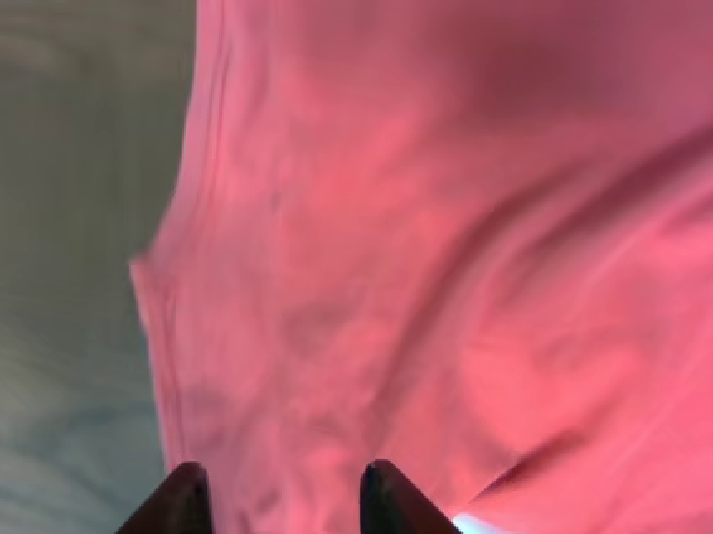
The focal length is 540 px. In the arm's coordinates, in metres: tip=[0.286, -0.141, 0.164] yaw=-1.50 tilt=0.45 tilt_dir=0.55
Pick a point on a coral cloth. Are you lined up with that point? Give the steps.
Coral cloth: pixel (475, 266)
Where the gripper would land: (360, 347)
Offset right in the picture ≈ 0.052 m
Offset up in the picture ≈ 0.040 m
Picture right, in the arm's axes = (cos(yaw), sin(yaw)) = (cos(-1.50), sin(-1.50)) = (0.071, -0.997)
Picture up, in the arm's axes = (-sin(yaw), cos(yaw)) = (0.997, 0.071)
Move = offset right × picture right + offset up × picture up = 0.052 × (0.071, -0.997) + 0.040 × (0.997, 0.071) = (0.044, -0.049) m
Goal = tip + move = (0.286, -0.141) + (0.044, -0.049) = (0.330, -0.190) m
Length of the move = √(0.044² + (-0.049)²) = 0.066 m
Lined up (within 0.02 m)? 0.066 ≥ 0.02, so no
